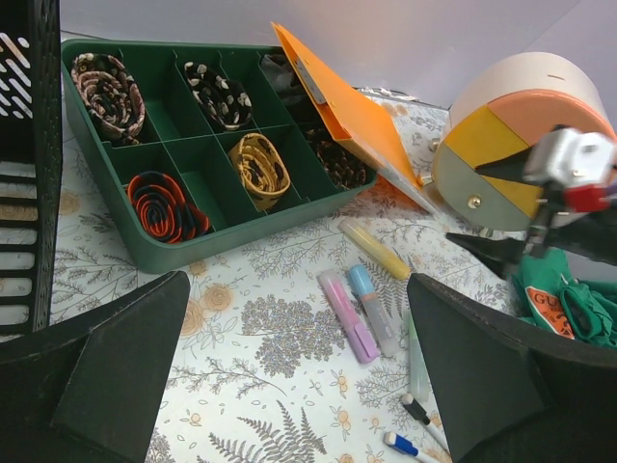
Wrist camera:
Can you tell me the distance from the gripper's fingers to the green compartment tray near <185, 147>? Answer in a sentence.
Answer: The gap is 11.7 inches.
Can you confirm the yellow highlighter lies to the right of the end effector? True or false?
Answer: true
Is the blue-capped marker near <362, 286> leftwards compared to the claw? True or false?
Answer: false
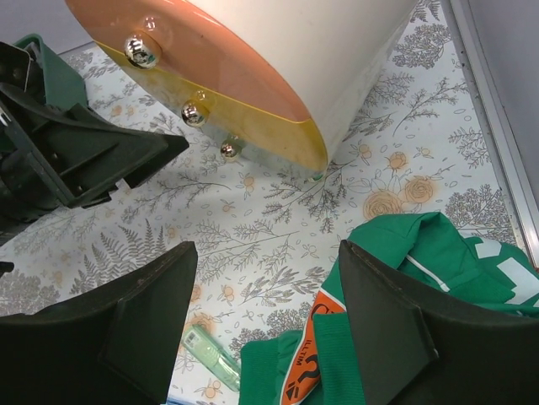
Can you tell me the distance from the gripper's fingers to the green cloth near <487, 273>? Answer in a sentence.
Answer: The gap is 8.4 inches.
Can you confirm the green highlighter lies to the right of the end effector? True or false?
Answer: false
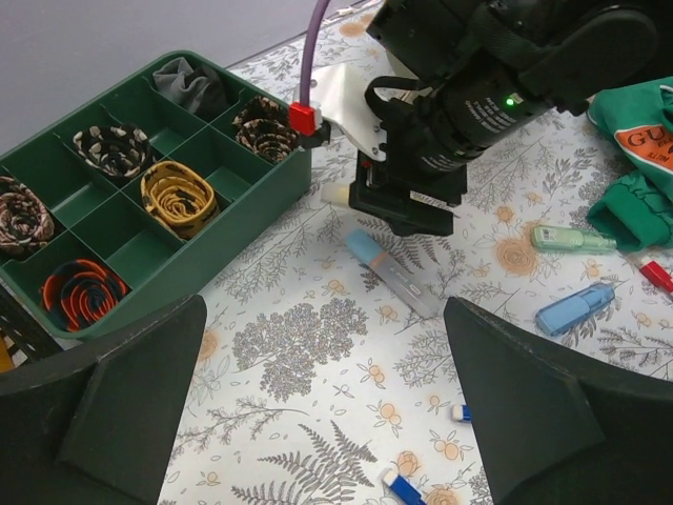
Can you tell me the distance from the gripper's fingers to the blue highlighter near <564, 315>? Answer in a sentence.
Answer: The gap is 12.9 inches.
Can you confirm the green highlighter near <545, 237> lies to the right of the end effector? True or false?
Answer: true
